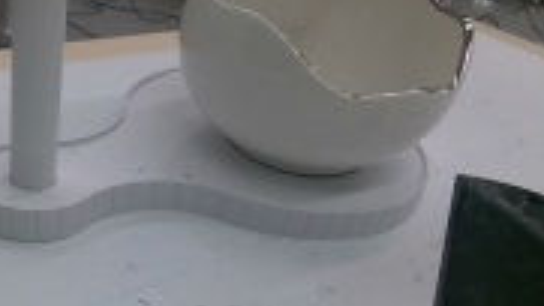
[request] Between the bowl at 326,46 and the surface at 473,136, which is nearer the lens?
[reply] The bowl at 326,46.
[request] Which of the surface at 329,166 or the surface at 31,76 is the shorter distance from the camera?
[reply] The surface at 31,76.
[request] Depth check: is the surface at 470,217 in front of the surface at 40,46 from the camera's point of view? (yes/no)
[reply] Yes.
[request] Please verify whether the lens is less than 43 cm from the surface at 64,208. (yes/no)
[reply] Yes.
